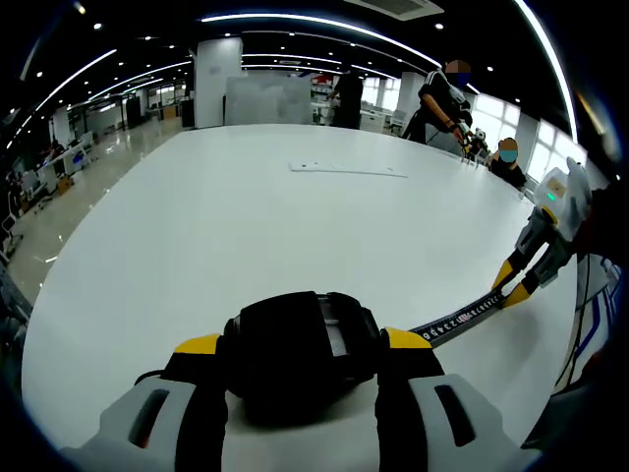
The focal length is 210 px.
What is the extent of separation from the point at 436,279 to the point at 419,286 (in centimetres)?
3.4

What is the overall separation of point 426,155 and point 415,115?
0.667m

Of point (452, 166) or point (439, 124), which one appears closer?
point (452, 166)

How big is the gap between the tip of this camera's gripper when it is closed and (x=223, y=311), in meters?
0.091

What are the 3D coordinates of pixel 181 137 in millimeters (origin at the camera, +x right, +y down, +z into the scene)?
(-518, -411, 651)

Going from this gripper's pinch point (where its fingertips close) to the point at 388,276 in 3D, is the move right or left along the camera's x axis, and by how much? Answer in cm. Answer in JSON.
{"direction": "right", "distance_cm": 8.2}

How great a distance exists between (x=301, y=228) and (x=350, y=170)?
0.826 ft

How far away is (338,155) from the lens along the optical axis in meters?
0.520

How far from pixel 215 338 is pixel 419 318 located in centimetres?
17.8

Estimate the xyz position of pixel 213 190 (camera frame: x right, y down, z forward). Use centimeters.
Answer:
(-16.1, -8.2, 31.8)

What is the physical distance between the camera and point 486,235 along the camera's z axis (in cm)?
31.6

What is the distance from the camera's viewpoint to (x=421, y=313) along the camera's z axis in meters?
0.177

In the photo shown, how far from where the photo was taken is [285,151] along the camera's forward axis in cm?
50.1

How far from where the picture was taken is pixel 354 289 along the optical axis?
195 millimetres

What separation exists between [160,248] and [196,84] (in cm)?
470.0

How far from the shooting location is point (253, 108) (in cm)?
82.3

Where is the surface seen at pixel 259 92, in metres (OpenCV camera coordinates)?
(-0.238, -0.701, 0.801)

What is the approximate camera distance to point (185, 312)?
0.153 metres

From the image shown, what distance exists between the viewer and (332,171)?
42.7 cm

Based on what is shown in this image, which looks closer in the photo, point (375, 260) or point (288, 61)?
point (375, 260)

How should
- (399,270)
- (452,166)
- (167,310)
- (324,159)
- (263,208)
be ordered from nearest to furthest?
(167,310), (399,270), (263,208), (324,159), (452,166)

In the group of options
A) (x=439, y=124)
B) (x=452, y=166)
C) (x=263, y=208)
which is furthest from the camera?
(x=439, y=124)

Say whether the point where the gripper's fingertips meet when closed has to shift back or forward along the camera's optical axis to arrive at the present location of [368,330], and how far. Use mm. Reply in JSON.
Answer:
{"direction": "back", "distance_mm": 35}

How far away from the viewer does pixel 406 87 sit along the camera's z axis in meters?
4.045

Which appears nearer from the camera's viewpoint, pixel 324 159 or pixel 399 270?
pixel 399 270

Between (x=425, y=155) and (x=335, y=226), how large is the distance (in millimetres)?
772

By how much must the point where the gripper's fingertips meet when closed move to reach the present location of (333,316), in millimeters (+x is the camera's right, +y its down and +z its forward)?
(6, -27, -35)
